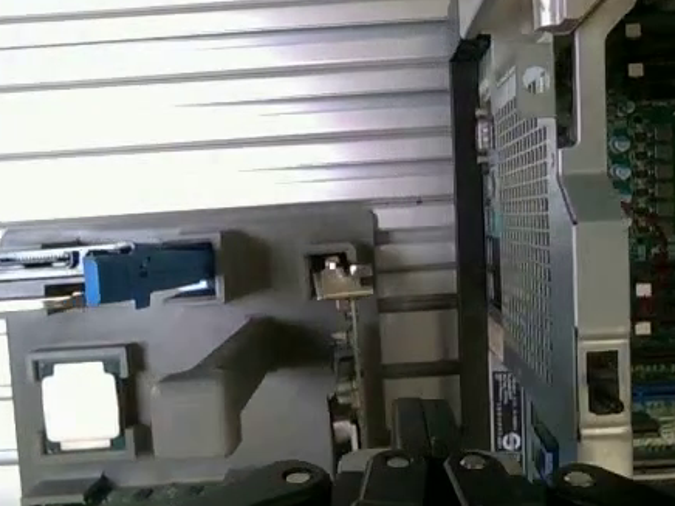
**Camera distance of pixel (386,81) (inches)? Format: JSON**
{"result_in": 13.6}

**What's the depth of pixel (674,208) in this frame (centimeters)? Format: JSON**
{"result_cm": 32.5}

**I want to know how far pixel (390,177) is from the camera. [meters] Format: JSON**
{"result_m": 0.349}

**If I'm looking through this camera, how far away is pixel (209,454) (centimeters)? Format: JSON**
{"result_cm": 21.4}

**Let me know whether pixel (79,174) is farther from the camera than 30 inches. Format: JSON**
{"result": false}

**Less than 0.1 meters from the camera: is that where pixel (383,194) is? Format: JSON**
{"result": false}

